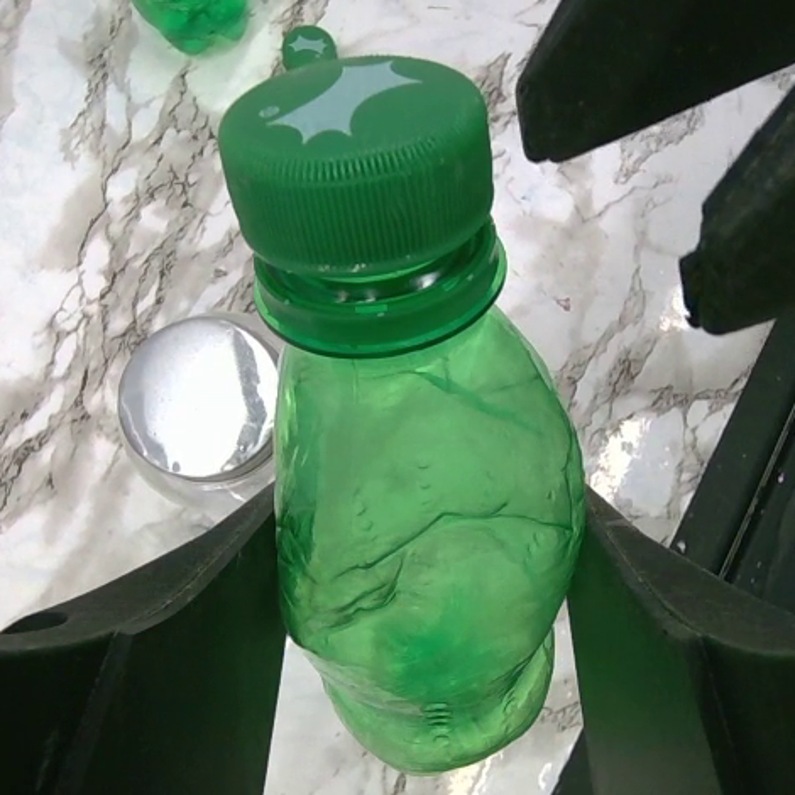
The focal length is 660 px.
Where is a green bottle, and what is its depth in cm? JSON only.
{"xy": [432, 491], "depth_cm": 9.4}
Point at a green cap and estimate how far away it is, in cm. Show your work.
Location: (357, 159)
Opposite edges: (226, 176), (491, 157)
Size in pixels = sqrt((491 - 226)^2 + (176 - 157)^2) = 266 px
Actual size ≈ 2.7 cm
Depth = focal length * actual size / size in pixels = 660 * 2.7 / 266 = 6.7 cm
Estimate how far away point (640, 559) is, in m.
0.097
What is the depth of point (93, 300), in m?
0.336
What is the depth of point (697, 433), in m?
0.354
